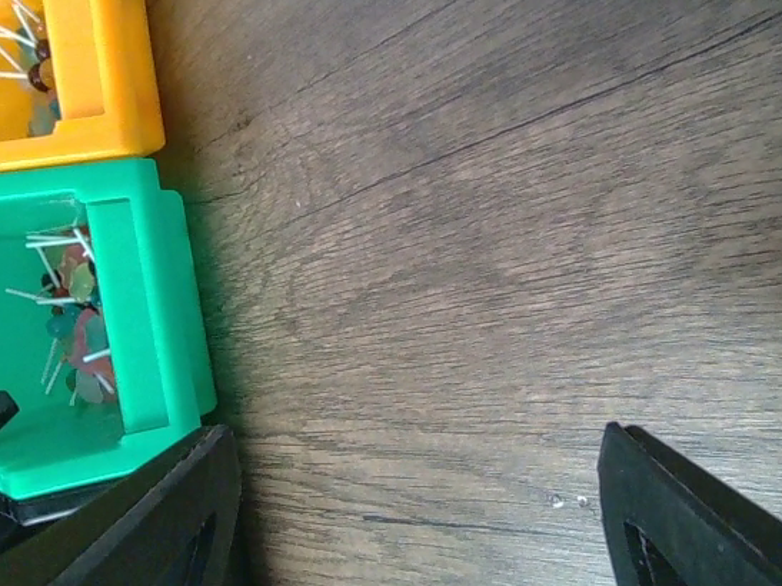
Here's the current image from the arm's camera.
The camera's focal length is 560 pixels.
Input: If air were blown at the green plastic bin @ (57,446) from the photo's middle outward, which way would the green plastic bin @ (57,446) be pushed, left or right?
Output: Left
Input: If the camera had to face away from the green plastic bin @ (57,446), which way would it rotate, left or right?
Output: Right
